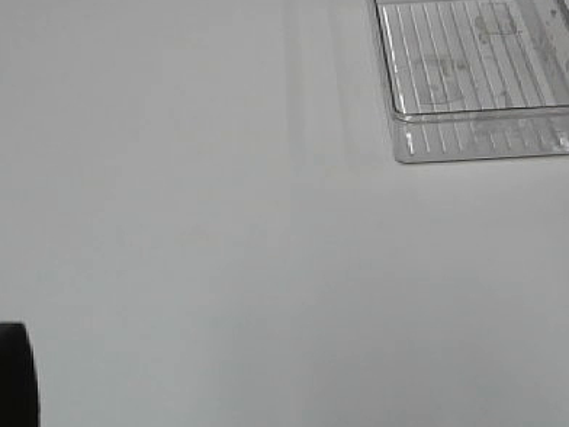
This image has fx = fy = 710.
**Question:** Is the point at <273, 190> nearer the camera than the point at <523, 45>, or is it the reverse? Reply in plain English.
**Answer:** In the comparison between the point at <273, 190> and the point at <523, 45>, the closer to the camera is the point at <273, 190>.

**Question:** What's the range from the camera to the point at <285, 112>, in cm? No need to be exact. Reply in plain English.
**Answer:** The camera's distance to the point at <285, 112> comes out to 50 cm.

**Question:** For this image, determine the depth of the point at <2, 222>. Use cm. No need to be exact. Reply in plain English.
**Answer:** Measured from the camera, the point at <2, 222> is 45 cm away.

